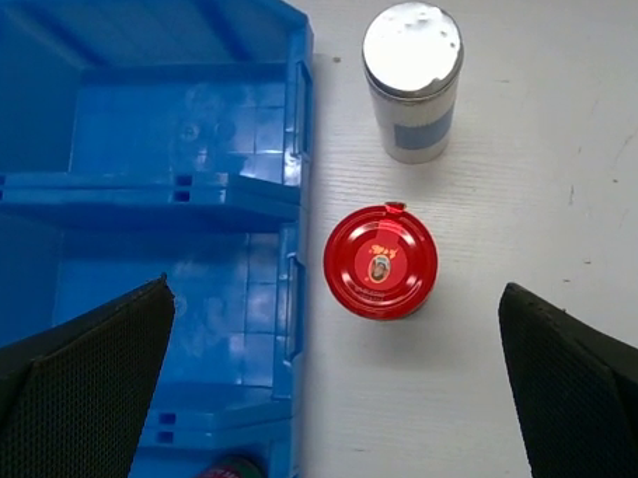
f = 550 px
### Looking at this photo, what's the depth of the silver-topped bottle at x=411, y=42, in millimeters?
317 millimeters.

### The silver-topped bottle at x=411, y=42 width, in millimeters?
51 millimeters.

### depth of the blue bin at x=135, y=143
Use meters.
0.488 meters.

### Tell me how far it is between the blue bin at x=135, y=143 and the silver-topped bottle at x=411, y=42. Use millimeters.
287 millimeters.

